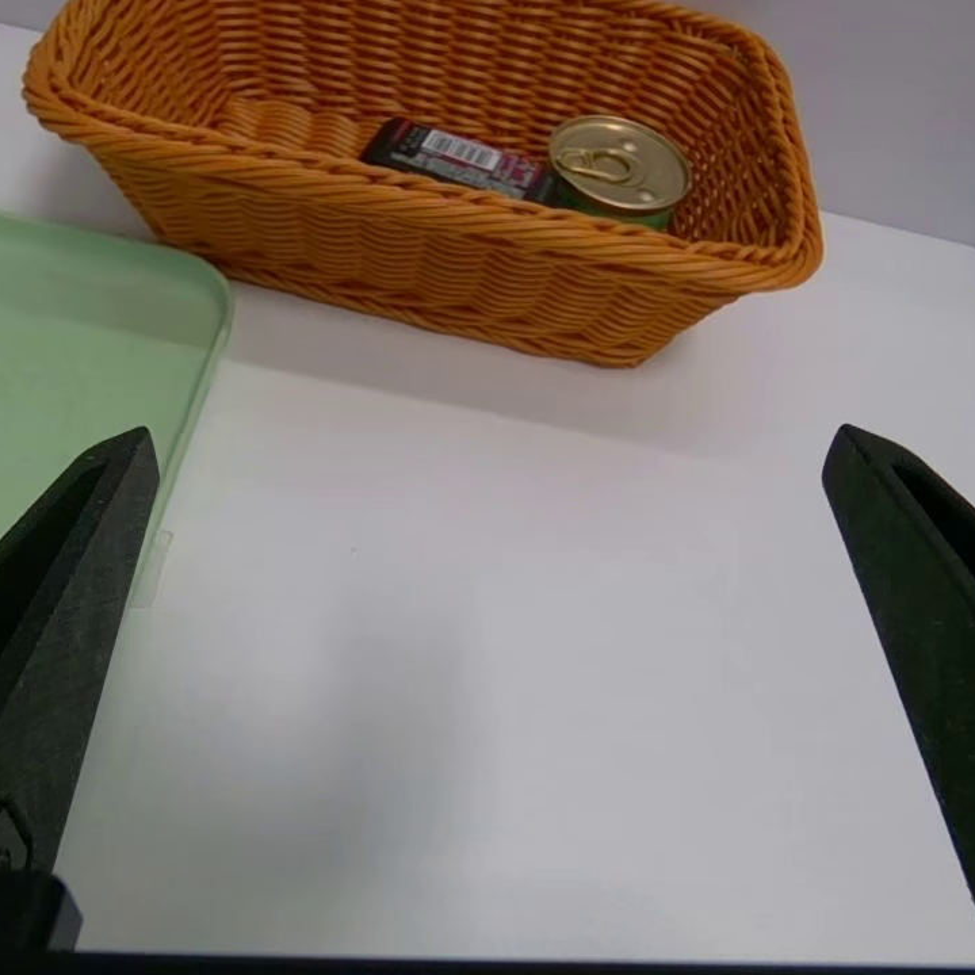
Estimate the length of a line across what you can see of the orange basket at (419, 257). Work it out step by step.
Real size ≈ 26.7 cm
Edges: (115, 184), (813, 184)
Apparent size = 813 − 115 = 698 px
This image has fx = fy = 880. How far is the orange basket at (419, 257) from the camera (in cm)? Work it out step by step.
Depth = focal length × real size ÷ apparent size = 880 × 26.7 ÷ 698 = 33.7 cm
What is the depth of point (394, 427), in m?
0.348
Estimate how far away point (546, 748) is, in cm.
28.1
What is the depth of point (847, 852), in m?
0.277
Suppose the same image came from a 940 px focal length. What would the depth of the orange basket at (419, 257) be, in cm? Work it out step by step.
Depth = focal length × real size ÷ apparent size = 940 × 26.7 ÷ 698 = 36.0 cm
